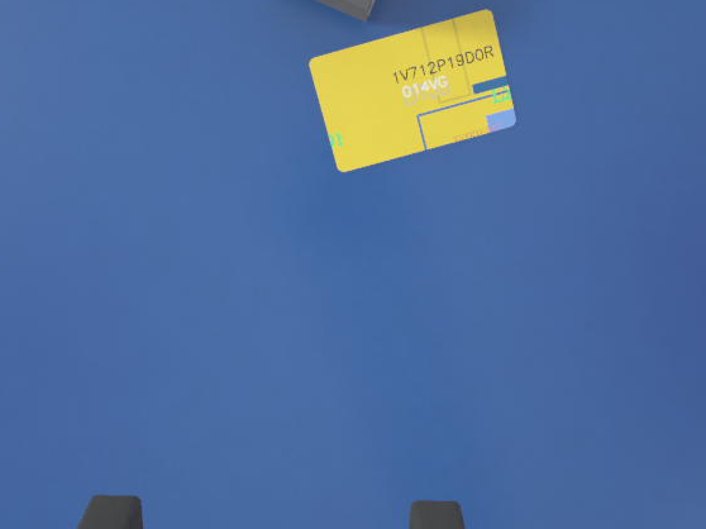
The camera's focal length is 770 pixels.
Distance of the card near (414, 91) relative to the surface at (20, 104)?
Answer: Roughly 18.3 cm
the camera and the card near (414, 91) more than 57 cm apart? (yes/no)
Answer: No
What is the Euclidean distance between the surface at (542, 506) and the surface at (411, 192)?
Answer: Roughly 17.8 cm
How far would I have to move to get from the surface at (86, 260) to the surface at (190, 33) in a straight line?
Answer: Roughly 11.9 cm
